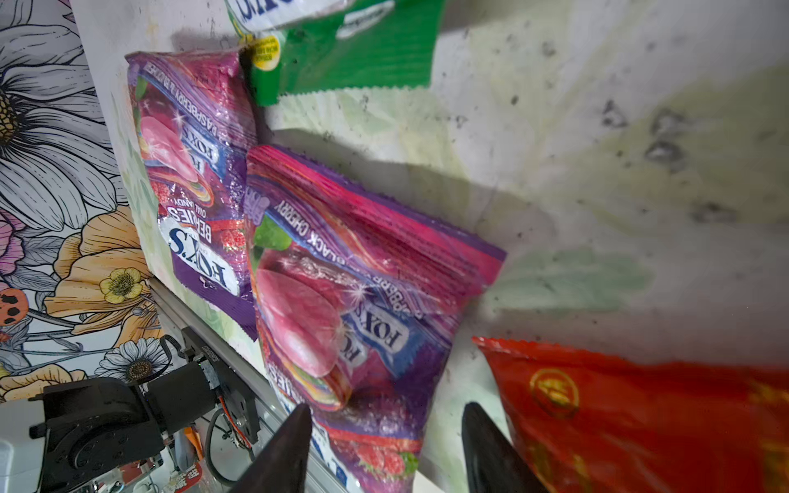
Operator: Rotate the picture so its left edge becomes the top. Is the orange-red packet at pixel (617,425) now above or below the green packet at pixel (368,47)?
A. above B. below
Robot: B
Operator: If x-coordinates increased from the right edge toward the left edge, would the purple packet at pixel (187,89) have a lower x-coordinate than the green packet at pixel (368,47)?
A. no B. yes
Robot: A
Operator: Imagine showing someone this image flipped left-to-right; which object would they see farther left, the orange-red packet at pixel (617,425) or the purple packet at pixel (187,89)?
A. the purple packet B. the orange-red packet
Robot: B
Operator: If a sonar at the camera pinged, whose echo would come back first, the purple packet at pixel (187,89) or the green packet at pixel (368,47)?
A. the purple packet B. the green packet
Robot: B
